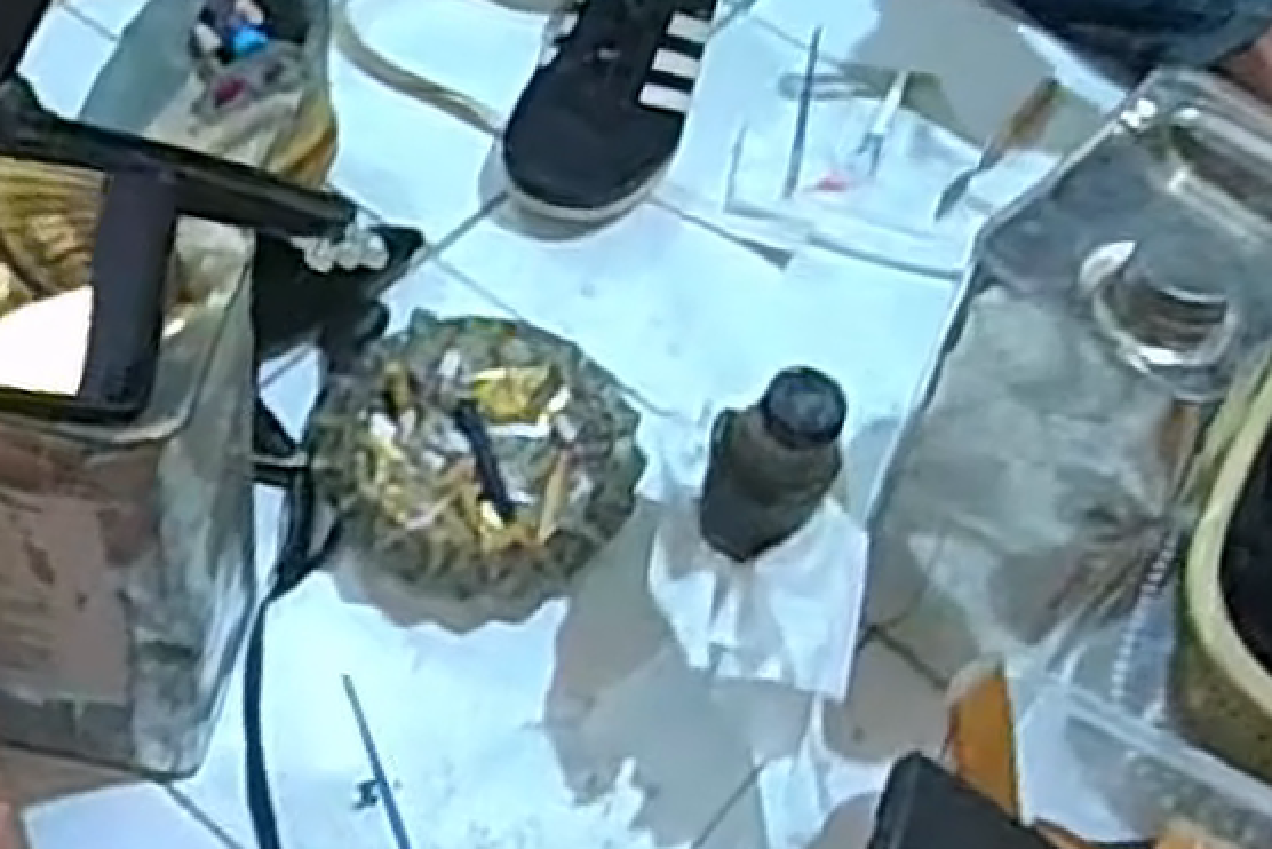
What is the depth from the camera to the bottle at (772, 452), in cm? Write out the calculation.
Edge pixels: (788, 367), (753, 560)
True size across the view: about 7.7 cm
Size in pixels = sqrt((788 - 753)^2 + (560 - 367)^2) = 196 px
Focal length: about 1730 px
Depth = focal length * true size / size in pixels = 1730 * 7.7 / 196 = 68.0 cm
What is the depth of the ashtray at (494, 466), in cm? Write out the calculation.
Edge pixels: (306, 459), (646, 459)
True size across the view: about 15.9 cm
Size in pixels = 646 - 306 = 340 px
Depth = focal length * true size / size in pixels = 1730 * 15.9 / 340 = 80.9 cm
